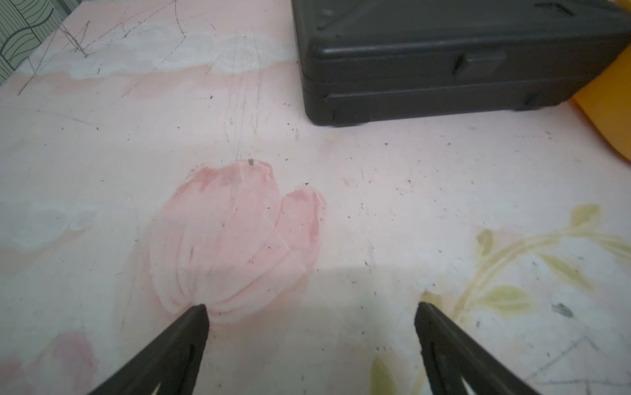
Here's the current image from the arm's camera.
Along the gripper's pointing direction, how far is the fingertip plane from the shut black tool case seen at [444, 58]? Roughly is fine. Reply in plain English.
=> The forward offset of the shut black tool case seen at [444, 58] from the gripper's fingertips along the gripper's axis is 0.10 metres.
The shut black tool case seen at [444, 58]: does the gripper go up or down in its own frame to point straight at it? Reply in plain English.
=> In the gripper's frame, the vertical direction toward the shut black tool case seen at [444, 58] is up.
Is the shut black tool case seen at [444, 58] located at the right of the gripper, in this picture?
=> yes
